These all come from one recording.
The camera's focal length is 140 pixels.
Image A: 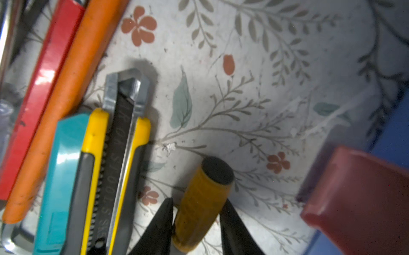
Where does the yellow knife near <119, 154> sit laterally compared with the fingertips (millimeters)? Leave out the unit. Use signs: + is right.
-41
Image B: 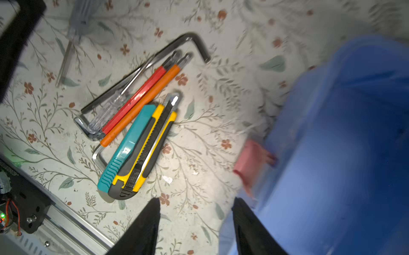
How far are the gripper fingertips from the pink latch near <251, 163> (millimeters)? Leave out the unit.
103
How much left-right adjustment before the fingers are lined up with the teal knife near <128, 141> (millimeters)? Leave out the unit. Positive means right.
-93
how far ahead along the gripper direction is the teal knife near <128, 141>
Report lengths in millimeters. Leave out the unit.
108
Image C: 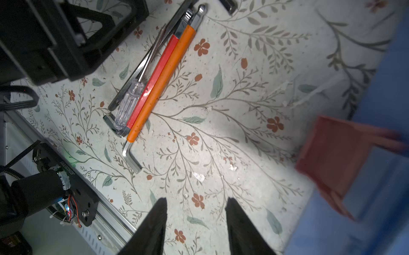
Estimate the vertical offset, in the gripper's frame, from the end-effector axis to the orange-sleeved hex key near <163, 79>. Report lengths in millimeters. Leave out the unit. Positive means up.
+56
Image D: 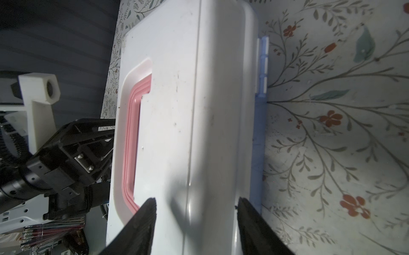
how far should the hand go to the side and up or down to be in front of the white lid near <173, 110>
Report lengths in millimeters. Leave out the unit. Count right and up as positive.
(-14, +53)
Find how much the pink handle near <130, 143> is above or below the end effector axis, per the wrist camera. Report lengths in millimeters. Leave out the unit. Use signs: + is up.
+4
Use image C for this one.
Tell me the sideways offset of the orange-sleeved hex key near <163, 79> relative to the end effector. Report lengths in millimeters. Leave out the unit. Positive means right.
-38
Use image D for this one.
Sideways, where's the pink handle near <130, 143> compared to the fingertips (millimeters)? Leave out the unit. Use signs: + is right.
-67
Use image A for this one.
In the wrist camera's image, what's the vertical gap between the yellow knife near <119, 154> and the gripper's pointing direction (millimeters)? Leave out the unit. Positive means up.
+39
